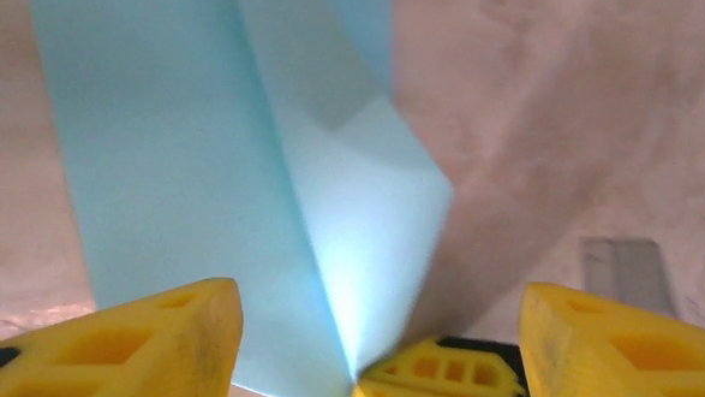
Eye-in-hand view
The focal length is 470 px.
### does the tool need to go right to center on the paper at column 222, row 158
(Y/N)
N

### Would the hand remain short of the paper at column 222, row 158 following a 10 cm forward move along its axis? (Y/N)
N

